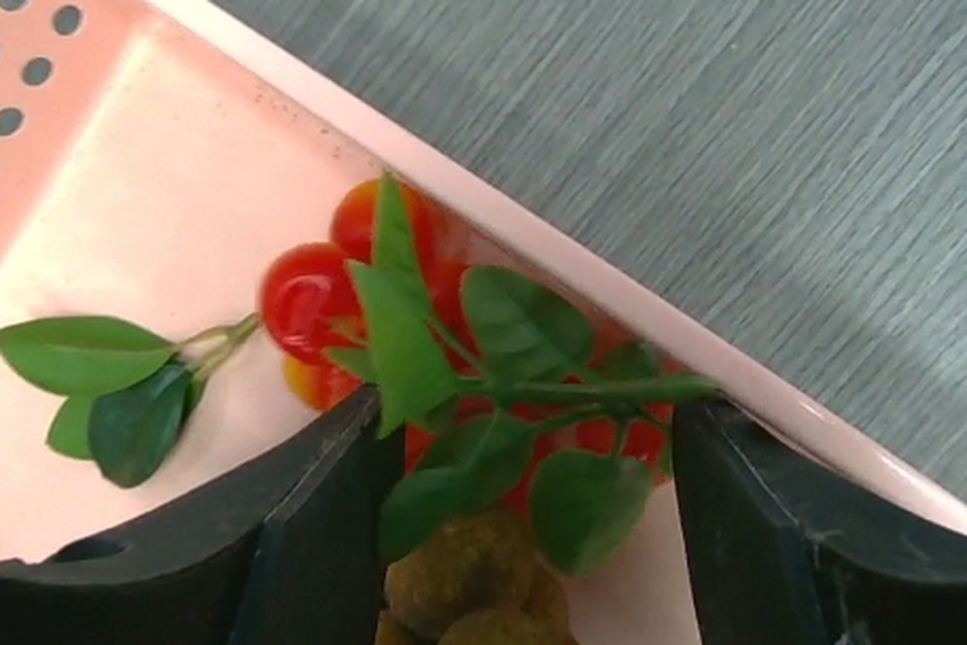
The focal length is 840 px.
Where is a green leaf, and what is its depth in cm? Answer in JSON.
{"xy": [77, 355], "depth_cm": 21.0}
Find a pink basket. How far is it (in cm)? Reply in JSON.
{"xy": [100, 147], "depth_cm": 22.2}
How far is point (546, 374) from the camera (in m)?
0.128
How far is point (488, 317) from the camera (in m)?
0.129
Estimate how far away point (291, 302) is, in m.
0.159
